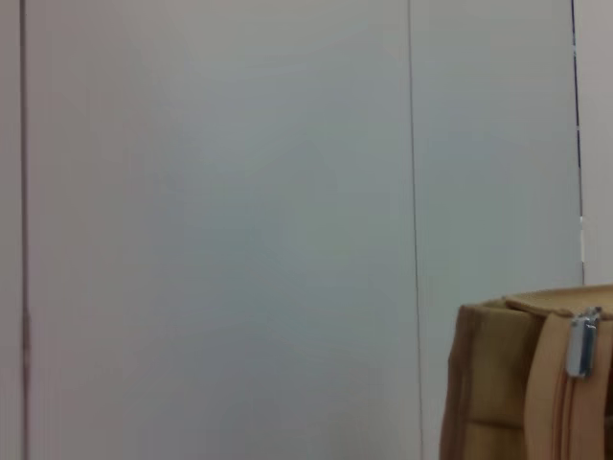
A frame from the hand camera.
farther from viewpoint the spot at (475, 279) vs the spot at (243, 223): The spot at (475, 279).
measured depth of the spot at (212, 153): 49 centimetres.
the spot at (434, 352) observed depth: 66 centimetres.
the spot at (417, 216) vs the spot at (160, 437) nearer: The spot at (160, 437).
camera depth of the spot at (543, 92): 87 centimetres.
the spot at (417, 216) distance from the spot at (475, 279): 13 centimetres.
